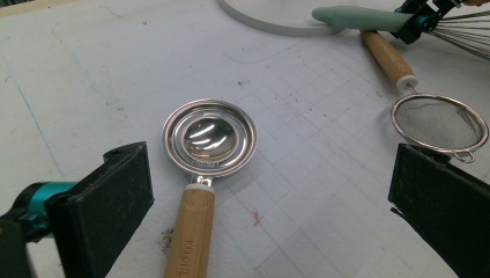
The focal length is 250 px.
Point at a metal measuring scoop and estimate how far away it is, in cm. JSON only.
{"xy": [208, 133], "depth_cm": 20.1}
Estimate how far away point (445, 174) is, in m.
0.073
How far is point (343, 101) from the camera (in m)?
0.253
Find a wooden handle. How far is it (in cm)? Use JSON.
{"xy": [187, 257], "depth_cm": 14.1}
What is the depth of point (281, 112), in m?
0.237
